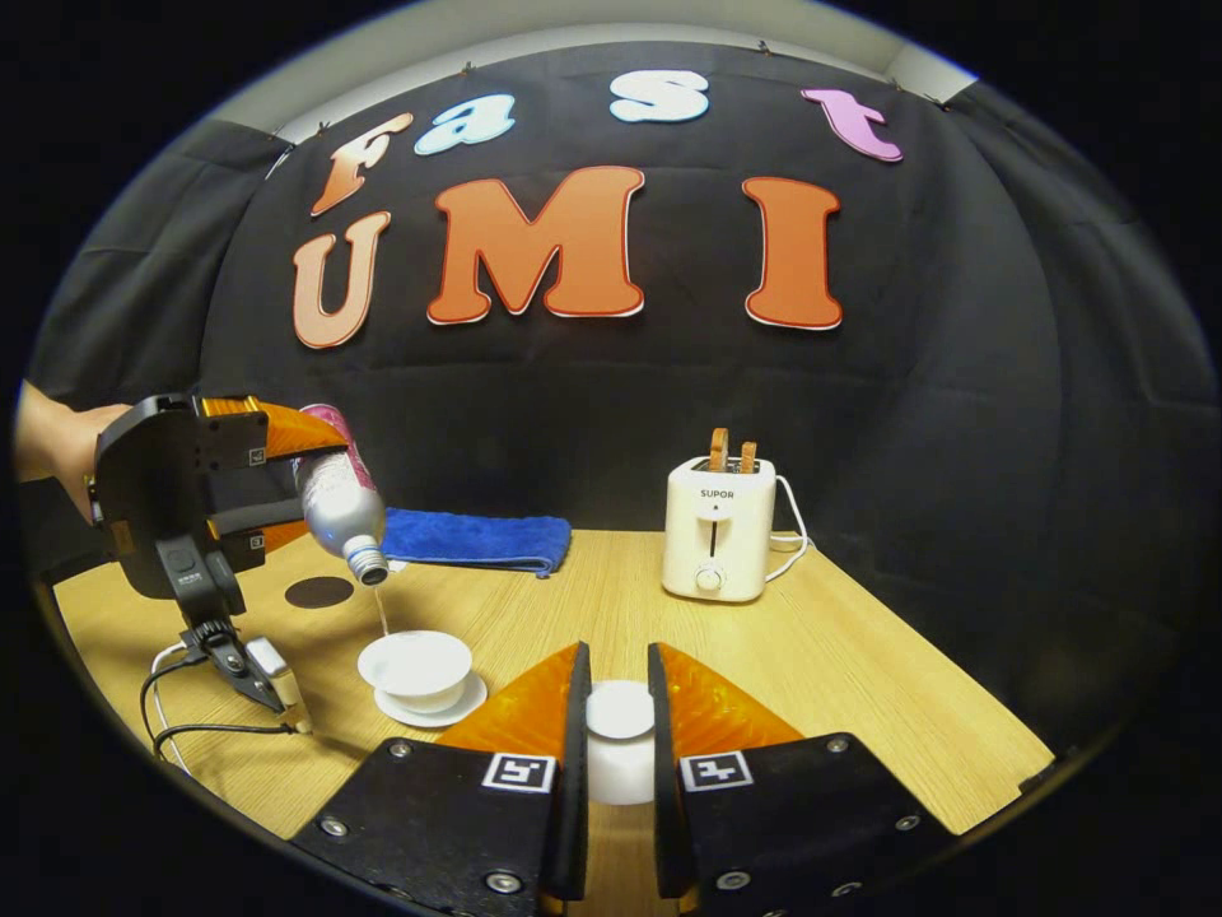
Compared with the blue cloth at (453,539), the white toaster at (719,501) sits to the right in the photo.
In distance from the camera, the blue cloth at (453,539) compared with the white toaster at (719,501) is farther.
